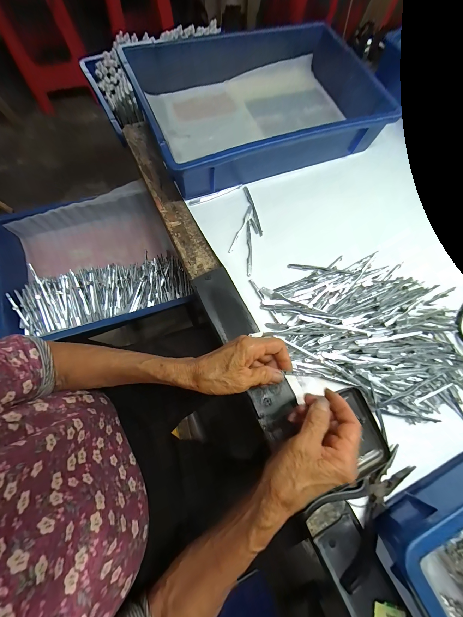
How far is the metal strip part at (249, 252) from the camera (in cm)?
35.8
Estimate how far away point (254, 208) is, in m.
0.38
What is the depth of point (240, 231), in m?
0.36
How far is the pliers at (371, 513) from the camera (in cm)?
26.5
